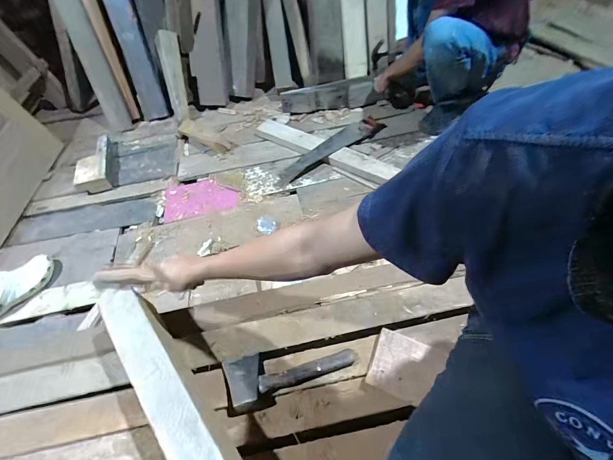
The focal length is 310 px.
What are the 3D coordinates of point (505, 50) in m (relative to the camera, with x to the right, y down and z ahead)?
(0.751, -0.676, 1.173)

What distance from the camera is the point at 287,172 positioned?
4.176ft

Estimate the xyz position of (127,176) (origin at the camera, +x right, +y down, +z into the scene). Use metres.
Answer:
(-0.781, -0.233, 1.358)

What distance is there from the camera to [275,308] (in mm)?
767

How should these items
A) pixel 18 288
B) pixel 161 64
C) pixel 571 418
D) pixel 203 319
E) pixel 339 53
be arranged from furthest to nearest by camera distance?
pixel 339 53 > pixel 161 64 > pixel 18 288 > pixel 203 319 > pixel 571 418

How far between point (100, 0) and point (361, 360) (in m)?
1.86

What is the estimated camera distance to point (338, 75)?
2.01 meters

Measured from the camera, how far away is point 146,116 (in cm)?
169.4

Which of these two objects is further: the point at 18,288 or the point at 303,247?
the point at 18,288

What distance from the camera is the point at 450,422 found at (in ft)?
0.99

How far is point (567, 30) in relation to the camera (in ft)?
6.05

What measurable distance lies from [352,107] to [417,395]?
4.404 ft

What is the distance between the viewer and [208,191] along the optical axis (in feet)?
4.19

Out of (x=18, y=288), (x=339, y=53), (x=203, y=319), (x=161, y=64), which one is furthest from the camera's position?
(x=339, y=53)

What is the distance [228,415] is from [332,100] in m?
1.41

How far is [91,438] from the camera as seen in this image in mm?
615

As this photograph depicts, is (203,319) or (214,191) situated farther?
(214,191)

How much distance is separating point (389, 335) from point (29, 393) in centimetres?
79.9

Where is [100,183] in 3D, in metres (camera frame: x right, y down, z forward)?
(-0.878, -0.198, 1.322)

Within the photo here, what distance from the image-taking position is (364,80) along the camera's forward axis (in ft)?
4.99

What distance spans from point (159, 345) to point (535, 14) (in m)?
2.48

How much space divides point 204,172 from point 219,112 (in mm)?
467

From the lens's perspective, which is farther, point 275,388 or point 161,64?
point 161,64
